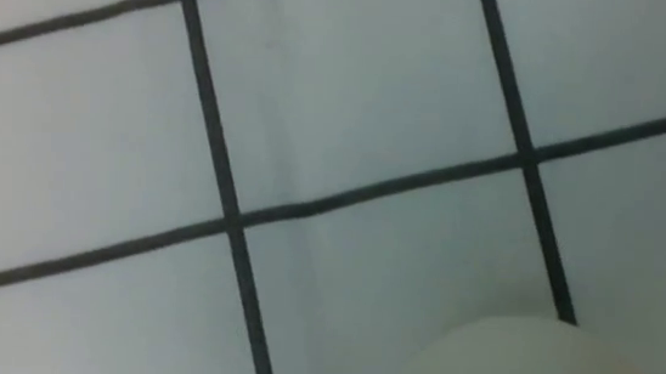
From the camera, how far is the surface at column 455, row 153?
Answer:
roughly 172 mm
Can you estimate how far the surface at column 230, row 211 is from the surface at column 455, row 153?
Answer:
roughly 37 mm
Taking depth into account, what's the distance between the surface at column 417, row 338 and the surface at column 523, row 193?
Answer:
roughly 28 mm
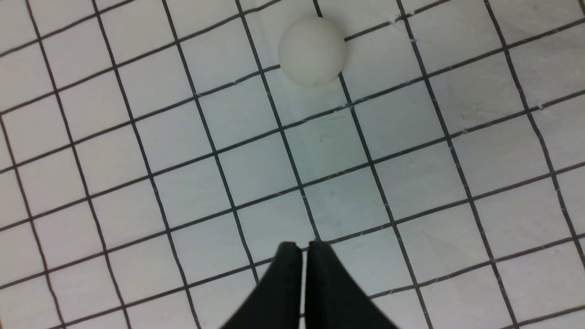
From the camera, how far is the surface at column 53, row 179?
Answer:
roughly 290 mm
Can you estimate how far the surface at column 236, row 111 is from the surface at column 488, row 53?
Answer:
roughly 159 mm
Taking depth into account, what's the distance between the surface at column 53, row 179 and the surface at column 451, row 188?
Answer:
roughly 266 mm
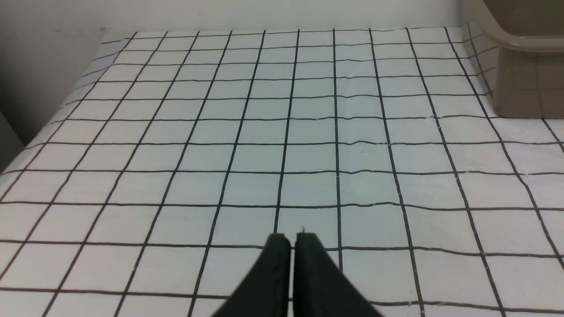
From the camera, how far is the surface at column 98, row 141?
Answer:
roughly 392 mm
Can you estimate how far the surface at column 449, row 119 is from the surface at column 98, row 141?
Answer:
roughly 341 mm
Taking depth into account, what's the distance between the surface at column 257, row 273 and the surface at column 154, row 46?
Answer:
roughly 517 mm
